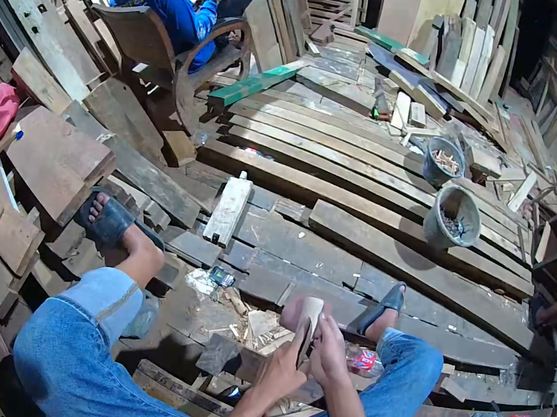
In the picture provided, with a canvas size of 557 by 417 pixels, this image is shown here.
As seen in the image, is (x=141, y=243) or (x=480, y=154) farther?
(x=480, y=154)

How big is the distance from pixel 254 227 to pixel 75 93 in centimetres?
101.3

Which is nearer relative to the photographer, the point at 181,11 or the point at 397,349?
the point at 397,349

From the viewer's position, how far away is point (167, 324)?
0.967 metres

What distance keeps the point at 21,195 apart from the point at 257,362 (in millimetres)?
859

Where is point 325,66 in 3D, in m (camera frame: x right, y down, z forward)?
(0.392, -1.051, 1.792)

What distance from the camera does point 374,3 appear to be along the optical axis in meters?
1.906

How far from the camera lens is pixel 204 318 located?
99.4 cm

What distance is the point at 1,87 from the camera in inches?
20.66

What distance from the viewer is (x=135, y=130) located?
3.436 feet

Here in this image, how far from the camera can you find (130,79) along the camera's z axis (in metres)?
1.192

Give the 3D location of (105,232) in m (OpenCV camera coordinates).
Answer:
(-0.406, 0.059, 0.539)

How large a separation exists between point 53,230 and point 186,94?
88.6 cm

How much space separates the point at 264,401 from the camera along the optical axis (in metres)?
0.377

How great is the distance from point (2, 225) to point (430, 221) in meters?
1.592

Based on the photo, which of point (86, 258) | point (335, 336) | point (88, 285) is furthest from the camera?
point (86, 258)

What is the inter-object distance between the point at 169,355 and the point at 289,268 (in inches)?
35.69

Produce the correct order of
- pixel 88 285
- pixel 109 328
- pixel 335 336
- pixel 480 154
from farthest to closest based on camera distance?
pixel 480 154 > pixel 335 336 > pixel 88 285 > pixel 109 328

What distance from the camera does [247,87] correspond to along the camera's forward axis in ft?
4.522

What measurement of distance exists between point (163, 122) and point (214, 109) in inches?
11.74

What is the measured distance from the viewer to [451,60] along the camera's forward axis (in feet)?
5.370

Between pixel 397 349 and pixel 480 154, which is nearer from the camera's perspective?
pixel 397 349

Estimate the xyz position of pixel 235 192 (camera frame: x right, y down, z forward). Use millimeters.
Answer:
(-193, -73, 1206)
